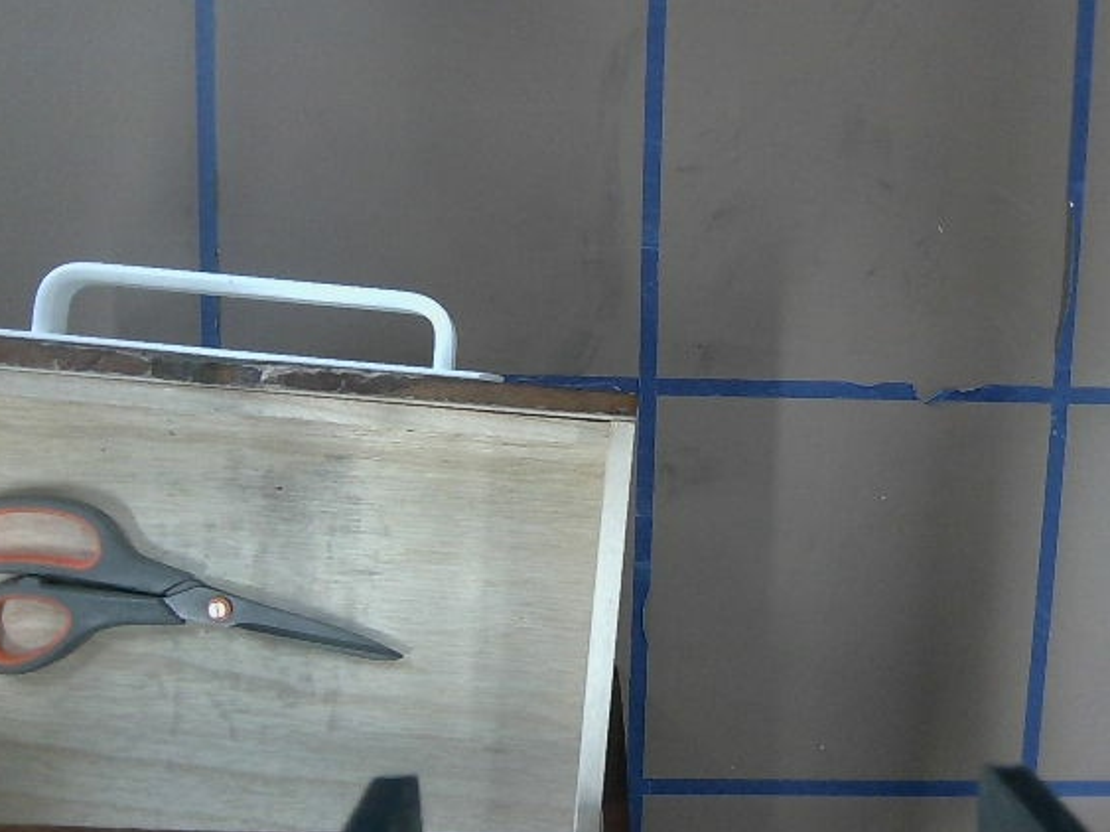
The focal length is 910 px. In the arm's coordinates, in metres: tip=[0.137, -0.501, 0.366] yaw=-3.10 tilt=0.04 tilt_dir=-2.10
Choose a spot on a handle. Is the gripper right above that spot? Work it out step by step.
Handle: at (71, 541)
Going straight down, the gripper lands at: (636, 514)
Offset right in the image ~ -0.244 m
Offset up in the image ~ 0.010 m, after correcting for the viewing angle (in raw pixels, the point is below the landing spot)
Image right, in the arm's axes = (cos(yaw), sin(yaw)) = (cos(-3.10), sin(-3.10)) = (-0.999, -0.042)
Image up, in the arm's axes = (-sin(yaw), cos(yaw)) = (0.042, -0.999)
Move = offset right * image right + offset up * image up = -0.244 * (-0.999, -0.042) + 0.010 * (0.042, -0.999) = (0.244, 0.000) m
New position = tip + move = (0.137, -0.501) + (0.244, 0.000) = (0.381, -0.501) m
Distance to move = sqrt(0.244**2 + 0.000**2) = 0.244 m
Lined up (within 0.02 m)? 0.244 >= 0.02, so no
